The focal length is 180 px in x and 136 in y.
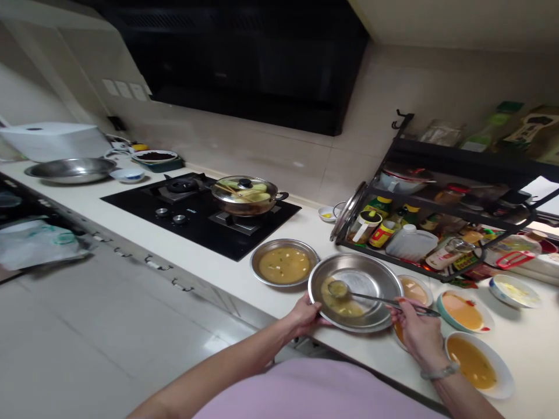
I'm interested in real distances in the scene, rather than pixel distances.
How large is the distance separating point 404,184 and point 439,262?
1.232 ft

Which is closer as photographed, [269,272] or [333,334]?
[333,334]

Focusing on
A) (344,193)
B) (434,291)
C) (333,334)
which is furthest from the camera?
(344,193)

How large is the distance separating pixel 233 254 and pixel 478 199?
0.82 m

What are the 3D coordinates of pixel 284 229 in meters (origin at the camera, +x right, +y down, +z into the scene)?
(0.029, 0.119, 0.793)

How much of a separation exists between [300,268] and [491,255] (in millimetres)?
625

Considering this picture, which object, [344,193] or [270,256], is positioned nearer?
[270,256]

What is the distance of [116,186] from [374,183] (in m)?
1.26

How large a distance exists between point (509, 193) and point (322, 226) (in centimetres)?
59.5

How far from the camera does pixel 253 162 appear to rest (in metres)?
1.33

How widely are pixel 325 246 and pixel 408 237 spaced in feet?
1.00

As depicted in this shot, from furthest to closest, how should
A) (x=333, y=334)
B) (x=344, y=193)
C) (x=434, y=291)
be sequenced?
(x=344, y=193)
(x=434, y=291)
(x=333, y=334)

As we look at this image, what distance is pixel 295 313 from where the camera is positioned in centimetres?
39.4

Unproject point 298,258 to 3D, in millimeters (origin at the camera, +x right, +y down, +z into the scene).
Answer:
(70, 224, 613)

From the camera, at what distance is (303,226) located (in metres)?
0.80

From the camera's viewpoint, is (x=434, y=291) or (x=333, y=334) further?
(x=434, y=291)

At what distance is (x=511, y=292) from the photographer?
1.554 ft

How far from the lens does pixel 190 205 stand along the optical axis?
0.94 m

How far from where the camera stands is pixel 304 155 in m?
1.16

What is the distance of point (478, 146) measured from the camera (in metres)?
0.37

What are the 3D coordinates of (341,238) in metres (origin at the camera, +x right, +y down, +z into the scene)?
(0.249, 0.151, 0.677)

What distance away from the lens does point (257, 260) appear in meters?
0.60

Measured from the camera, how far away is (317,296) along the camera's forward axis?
49.6 centimetres
